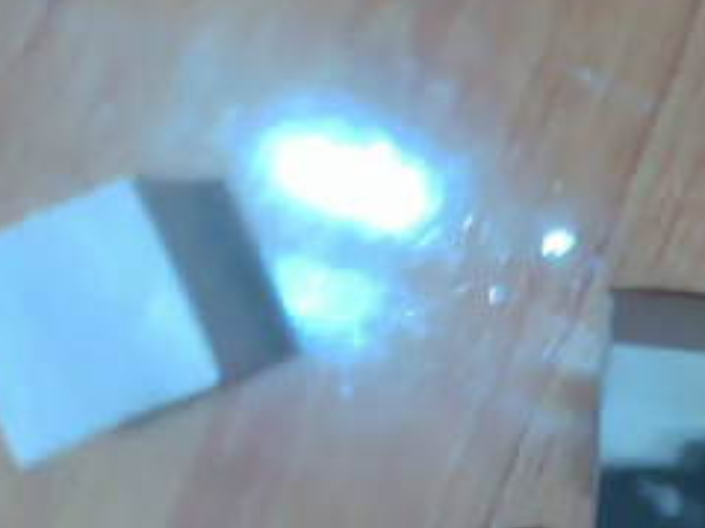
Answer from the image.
additional distance the spot at (x=308, y=231) beyond the spot at (x=629, y=520)	104 millimeters
measured distance the spot at (x=396, y=396) to the spot at (x=629, y=520)	111 millimeters
real distance the spot at (x=429, y=520) to the spot at (x=178, y=163)	111 millimeters
the spot at (x=399, y=131) distance from the spot at (x=308, y=231)	35 millimeters
